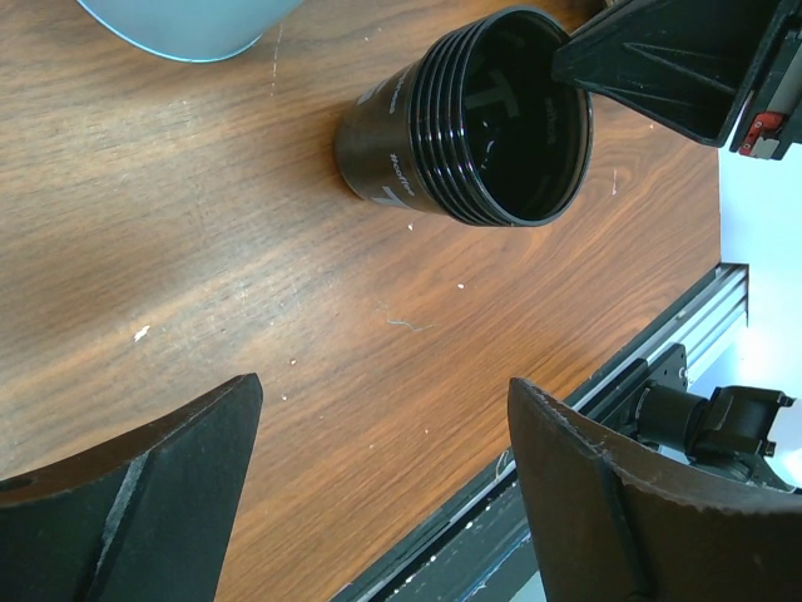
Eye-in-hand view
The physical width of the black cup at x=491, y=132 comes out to 7.8 centimetres.
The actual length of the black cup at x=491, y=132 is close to 13.2 centimetres.
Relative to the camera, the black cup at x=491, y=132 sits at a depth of 25.5 centimetres.
